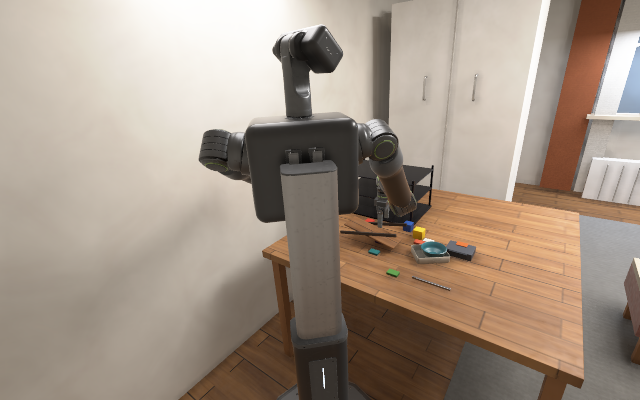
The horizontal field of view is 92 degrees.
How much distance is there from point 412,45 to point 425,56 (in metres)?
0.136

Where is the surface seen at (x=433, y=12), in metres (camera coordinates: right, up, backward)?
(0.817, 1.350, -2.240)

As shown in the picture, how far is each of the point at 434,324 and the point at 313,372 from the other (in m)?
0.496

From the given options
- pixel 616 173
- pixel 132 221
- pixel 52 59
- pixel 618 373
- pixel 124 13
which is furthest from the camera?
pixel 616 173

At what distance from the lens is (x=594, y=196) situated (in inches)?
144.03

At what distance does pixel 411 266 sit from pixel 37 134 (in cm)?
151.1

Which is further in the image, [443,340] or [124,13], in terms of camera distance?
[443,340]

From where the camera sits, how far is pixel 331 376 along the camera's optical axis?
0.916 metres

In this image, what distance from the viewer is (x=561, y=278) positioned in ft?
4.239

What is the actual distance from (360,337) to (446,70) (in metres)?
2.001

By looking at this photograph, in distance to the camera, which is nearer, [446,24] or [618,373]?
[618,373]

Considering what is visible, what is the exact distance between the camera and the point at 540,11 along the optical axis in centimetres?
190.1

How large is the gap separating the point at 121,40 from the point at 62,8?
18.2 cm

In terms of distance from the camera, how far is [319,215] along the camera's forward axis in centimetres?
73.8

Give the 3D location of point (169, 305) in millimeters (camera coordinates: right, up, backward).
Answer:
(-750, -526, -1551)

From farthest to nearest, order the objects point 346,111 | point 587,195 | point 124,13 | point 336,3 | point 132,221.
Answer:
1. point 587,195
2. point 346,111
3. point 336,3
4. point 132,221
5. point 124,13

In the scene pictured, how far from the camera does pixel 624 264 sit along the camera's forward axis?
8.308 ft

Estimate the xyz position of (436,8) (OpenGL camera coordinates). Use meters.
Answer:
(0.832, 1.367, -2.220)

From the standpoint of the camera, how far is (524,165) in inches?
167.02

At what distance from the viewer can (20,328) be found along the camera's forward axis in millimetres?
1096

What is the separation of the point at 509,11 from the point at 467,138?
0.839 m

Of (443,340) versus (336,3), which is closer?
(443,340)

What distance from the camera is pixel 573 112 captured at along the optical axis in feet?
11.777
